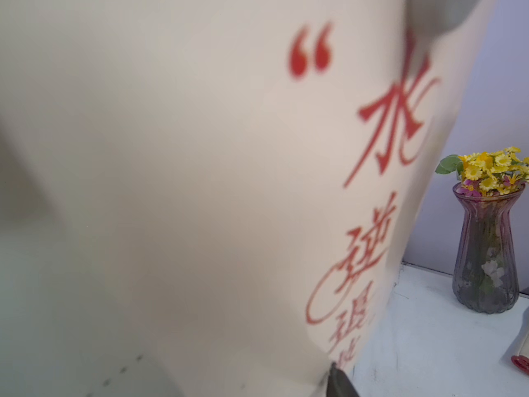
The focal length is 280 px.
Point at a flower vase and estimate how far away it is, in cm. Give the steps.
Location: (484, 278)
Edge pixels: (484, 312), (488, 196)
Span in pixels = √((488 - 484)² + (312 - 196)²) = 116 px
True span ≈ 20.5 cm
Distance = focal length · true span / span in pixels = 280 · 20.5 / 116 = 49.5 cm
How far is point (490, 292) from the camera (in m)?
0.488
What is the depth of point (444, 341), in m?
0.478
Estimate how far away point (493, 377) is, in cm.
40.5
